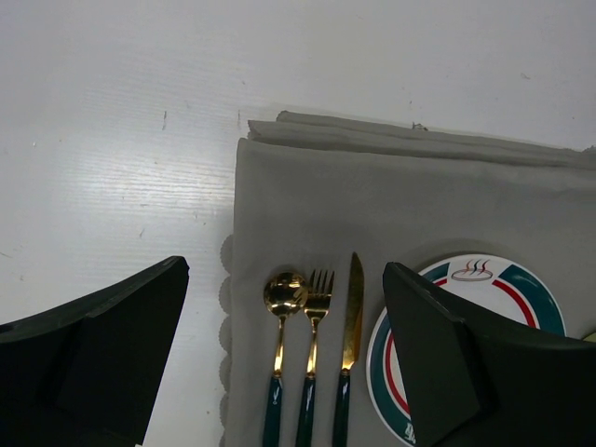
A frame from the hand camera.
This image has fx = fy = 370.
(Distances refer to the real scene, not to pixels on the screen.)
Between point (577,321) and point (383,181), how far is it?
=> approx 25.8 centimetres
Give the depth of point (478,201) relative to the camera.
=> Maybe 33.9 centimetres.
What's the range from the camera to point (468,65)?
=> 34.0 centimetres from the camera.
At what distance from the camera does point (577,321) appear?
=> The depth is 37.2 centimetres.
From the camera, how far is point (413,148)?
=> About 32.8 centimetres.
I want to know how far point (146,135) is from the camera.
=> 31.4 centimetres, roughly.
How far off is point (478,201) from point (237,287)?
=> ~23.4 centimetres
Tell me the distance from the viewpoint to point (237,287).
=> It's roughly 31.6 centimetres from the lens.
